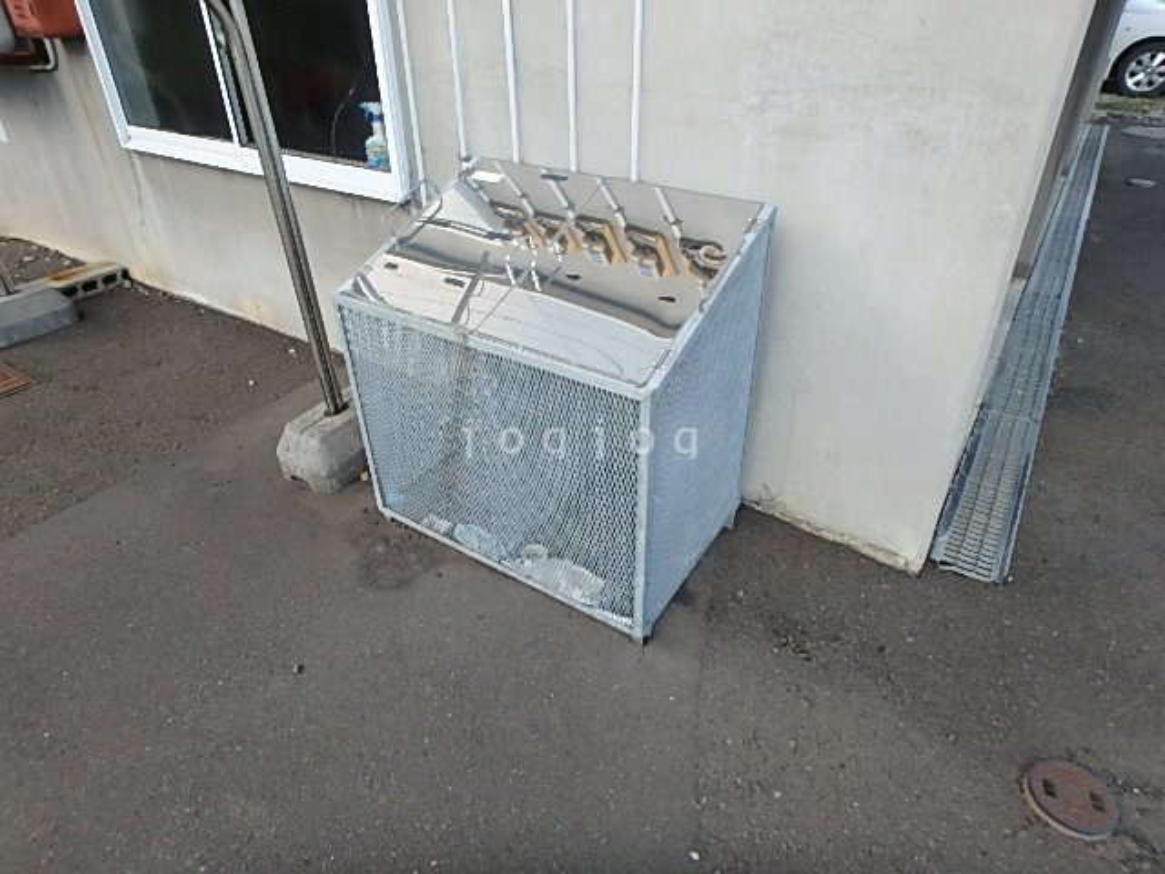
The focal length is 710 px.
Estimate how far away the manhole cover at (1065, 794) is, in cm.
152.0
